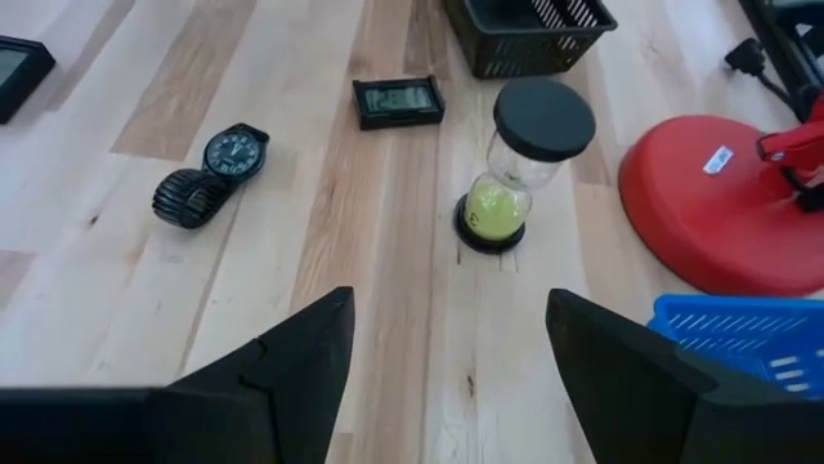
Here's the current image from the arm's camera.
<question>how long is the small black digital clock at pixel (395, 103) actually, not in the image
(A) 13.5 cm (B) 6.3 cm (C) 61.2 cm (D) 28.7 cm</question>
<answer>B</answer>
<question>Give me the range from the camera to the blue tray.
(A) 10.9 cm (B) 22.2 cm</question>
<answer>B</answer>
<question>What distance separates the small black digital clock at pixel (395, 103) from the camera?
(A) 15.3 cm (B) 30.1 cm (C) 7.8 cm (D) 4.0 cm</question>
<answer>B</answer>
<question>Can you estimate how far the small black digital clock at pixel (395, 103) is from the black wristwatch at pixel (193, 192)?
(A) 14.7 cm (B) 56.2 cm (C) 28.7 cm</question>
<answer>A</answer>
